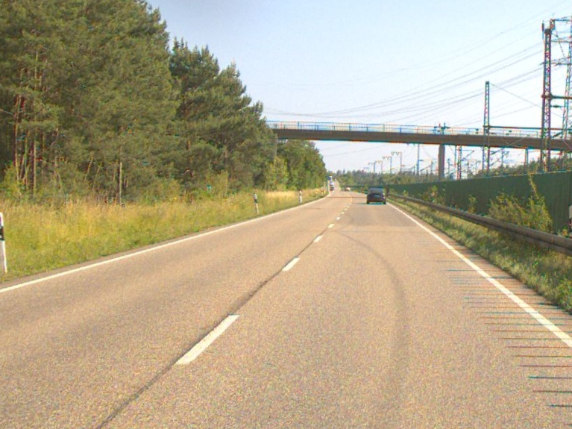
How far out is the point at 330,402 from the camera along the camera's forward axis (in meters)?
8.68

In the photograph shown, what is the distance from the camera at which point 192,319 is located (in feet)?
46.3

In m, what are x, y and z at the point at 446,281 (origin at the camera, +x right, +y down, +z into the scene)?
(2.69, 1.08, 20.10)

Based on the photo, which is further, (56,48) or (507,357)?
(56,48)

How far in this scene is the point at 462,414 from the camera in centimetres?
831

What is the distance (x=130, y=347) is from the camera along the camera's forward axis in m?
11.9

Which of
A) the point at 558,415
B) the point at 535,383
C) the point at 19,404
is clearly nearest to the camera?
the point at 558,415

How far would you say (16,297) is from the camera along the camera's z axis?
1732cm

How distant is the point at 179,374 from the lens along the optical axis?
1000cm

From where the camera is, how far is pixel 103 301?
16757mm

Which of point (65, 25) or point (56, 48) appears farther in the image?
point (65, 25)

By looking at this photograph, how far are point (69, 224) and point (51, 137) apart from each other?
10351 mm

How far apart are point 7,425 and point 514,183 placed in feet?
84.0

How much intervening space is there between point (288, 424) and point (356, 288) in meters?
11.0

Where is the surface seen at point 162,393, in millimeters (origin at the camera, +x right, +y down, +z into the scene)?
(-913, 1274, 9179)

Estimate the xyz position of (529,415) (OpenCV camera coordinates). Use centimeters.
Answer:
(167, 132, 822)

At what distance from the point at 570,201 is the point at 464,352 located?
40.2ft

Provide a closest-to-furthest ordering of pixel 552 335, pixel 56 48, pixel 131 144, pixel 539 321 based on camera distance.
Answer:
pixel 552 335 → pixel 539 321 → pixel 56 48 → pixel 131 144

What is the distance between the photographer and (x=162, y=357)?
11084mm

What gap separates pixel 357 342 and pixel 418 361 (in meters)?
1.54

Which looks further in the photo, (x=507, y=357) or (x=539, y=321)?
(x=539, y=321)

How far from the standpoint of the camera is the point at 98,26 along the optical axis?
4508 cm

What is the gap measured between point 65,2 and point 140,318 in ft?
93.3
